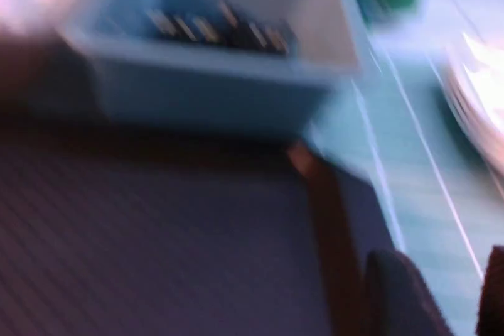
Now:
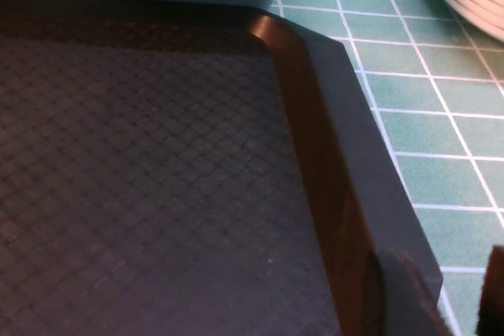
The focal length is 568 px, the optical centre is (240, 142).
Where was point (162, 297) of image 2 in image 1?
out of view
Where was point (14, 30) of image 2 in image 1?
[81, 152]
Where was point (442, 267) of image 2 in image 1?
out of view
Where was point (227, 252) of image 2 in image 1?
out of view
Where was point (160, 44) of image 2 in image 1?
[207, 170]
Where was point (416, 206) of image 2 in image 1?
out of view
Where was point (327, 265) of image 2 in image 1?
out of view
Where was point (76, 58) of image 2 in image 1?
[132, 178]
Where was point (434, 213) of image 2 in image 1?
out of view
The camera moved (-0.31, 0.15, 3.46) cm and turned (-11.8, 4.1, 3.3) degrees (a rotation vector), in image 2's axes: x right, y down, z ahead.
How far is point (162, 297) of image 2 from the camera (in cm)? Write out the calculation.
Same point in image 1: out of view, so can't triangulate
Estimated depth ≈ 23.5 cm
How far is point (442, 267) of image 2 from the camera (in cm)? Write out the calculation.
Same point in image 1: out of view, so can't triangulate
Estimated depth ≈ 27.4 cm
